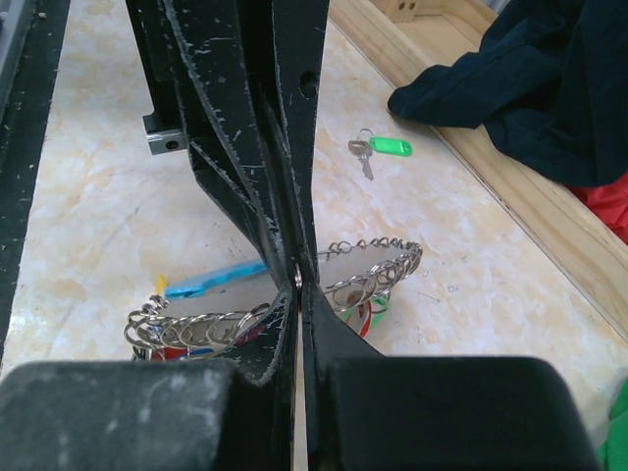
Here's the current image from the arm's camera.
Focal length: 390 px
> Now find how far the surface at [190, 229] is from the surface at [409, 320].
7.1 inches.
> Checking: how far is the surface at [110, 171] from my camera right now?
12.0 inches.
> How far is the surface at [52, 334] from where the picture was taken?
8.9 inches.
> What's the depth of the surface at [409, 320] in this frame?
11.4 inches.
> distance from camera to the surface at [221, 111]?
5.1 inches.
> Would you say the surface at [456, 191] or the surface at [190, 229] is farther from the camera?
The surface at [456, 191].
